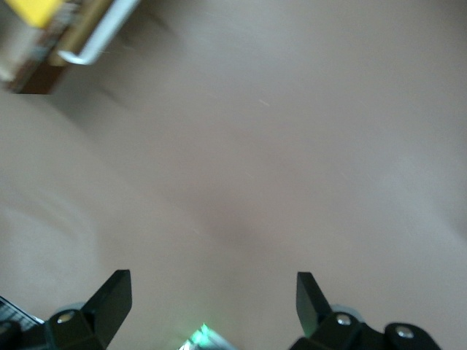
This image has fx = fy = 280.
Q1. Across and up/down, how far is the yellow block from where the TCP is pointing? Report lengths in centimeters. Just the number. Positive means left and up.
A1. 24.7, 24.8

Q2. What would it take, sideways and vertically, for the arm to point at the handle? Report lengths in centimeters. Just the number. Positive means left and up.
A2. 16.3, 23.9

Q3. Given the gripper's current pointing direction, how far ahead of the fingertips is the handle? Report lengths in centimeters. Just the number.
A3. 26.5

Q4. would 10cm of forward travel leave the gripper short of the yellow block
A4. yes

